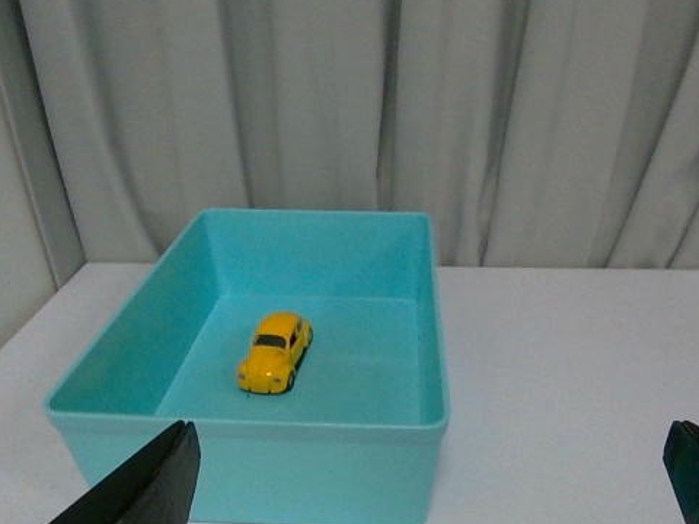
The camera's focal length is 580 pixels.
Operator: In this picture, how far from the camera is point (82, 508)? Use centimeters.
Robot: The depth is 7.5 cm.
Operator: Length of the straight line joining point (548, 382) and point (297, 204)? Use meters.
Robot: Around 0.314 m, point to point.
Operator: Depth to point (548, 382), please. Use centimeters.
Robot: Maybe 51.2 cm.
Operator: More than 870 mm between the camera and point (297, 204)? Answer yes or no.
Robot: No
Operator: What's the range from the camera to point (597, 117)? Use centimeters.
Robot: I'd estimate 57.6 cm.
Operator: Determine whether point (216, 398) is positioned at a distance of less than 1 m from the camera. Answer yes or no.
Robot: Yes
